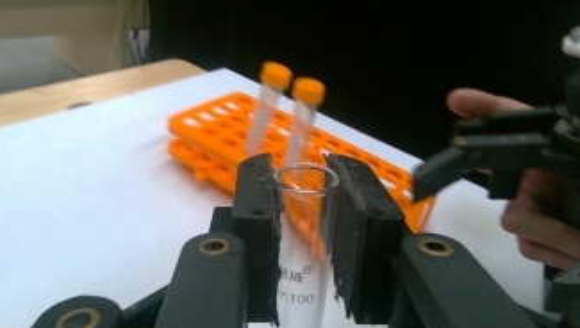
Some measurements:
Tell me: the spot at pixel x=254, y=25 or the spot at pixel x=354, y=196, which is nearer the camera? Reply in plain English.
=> The spot at pixel x=354, y=196, by the look of it.
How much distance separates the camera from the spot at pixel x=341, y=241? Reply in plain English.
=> The spot at pixel x=341, y=241 sits about 0.3 ft away.
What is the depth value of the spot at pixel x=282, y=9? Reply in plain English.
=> Its depth is about 4.1 ft.
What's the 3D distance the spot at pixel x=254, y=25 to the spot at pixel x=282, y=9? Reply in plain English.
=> 0.4 ft
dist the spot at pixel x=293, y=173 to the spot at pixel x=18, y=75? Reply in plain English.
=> It comes to 7.1 ft.
